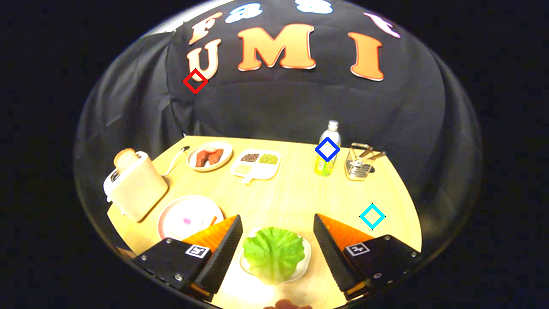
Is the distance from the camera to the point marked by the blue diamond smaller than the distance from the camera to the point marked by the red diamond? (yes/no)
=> yes
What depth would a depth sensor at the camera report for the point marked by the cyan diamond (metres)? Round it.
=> The camera is 0.30 m from the point marked by the cyan diamond.
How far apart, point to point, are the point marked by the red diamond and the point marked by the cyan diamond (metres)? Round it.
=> Approximately 1.21 m.
